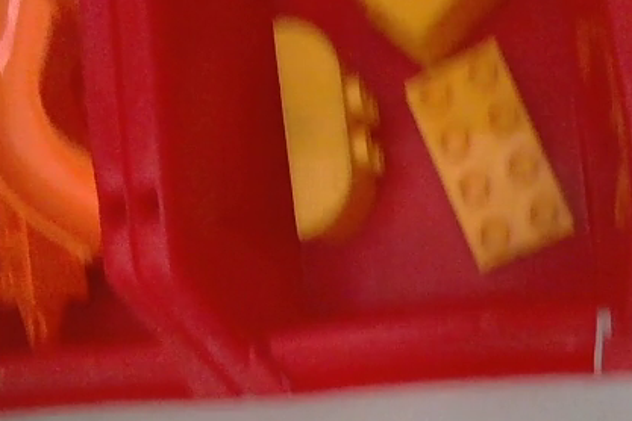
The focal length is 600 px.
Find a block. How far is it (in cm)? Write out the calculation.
Location: (475, 126)
Endpoints: (440, 176), (536, 134)
Apparent span = √((536 - 440)² + (176 - 134)²) = 105 px
Actual span ≈ 3.2 cm
Depth = focal length · actual span / apparent span = 600 · 3.2 / 105 = 18.3 cm
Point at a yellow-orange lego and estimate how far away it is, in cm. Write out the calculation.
Location: (331, 112)
Endpoints: (321, 32), (344, 236)
Apparent span = √((344 - 321)² + (236 - 32)²) = 205 px
Actual span ≈ 6.2 cm
Depth = focal length · actual span / apparent span = 600 · 6.2 / 205 = 18.1 cm
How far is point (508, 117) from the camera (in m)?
0.182
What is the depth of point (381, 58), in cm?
20.2
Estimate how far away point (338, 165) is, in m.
0.175
